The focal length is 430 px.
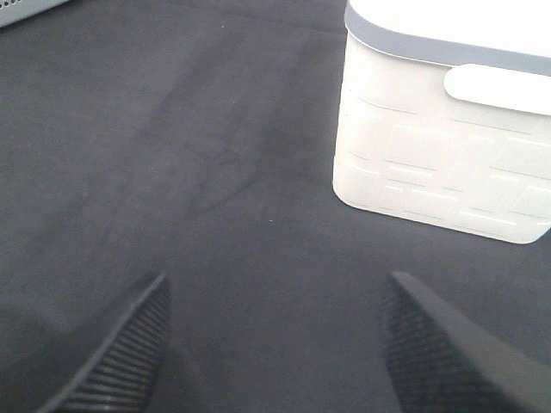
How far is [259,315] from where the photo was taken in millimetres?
370

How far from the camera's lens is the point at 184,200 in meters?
0.443

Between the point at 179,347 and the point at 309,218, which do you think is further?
the point at 309,218

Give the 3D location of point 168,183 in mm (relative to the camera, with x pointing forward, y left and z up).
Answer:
(456, 114, 9)

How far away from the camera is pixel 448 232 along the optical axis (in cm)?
43.8

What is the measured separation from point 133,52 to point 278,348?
1.484ft

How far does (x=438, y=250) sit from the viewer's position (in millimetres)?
423

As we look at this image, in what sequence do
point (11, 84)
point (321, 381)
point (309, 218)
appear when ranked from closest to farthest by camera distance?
point (321, 381) < point (309, 218) < point (11, 84)

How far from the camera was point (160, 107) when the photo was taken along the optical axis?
0.530m

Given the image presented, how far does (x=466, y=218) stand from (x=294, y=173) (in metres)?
0.179

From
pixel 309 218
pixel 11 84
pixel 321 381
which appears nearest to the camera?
pixel 321 381

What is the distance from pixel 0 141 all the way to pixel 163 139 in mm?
176

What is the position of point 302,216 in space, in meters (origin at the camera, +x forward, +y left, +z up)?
(0.439, -0.028, -0.025)

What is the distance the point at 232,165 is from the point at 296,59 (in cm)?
22.1

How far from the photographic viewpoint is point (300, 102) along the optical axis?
55.2cm

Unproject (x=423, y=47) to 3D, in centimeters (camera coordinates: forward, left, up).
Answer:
(28.9, -9.8, 9.6)

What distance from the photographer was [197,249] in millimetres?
407

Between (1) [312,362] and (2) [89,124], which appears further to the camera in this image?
(2) [89,124]

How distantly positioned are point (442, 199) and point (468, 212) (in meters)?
0.030

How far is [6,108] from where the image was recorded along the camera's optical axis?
0.517 m

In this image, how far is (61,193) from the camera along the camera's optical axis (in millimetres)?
440

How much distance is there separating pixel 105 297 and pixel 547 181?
0.383m

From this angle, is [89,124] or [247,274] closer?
[247,274]
